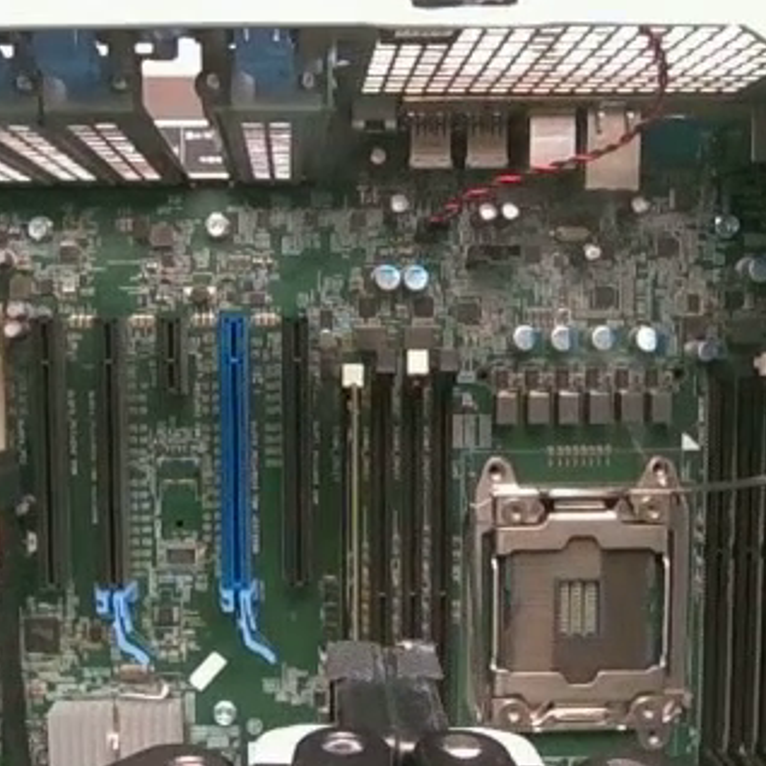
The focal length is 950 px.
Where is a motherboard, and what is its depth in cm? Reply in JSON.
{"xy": [492, 425], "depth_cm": 32.4}
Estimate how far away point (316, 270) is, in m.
0.32
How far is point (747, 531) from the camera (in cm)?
32.4
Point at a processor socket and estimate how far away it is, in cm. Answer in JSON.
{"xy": [576, 581], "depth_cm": 32.5}
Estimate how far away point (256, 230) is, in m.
0.32
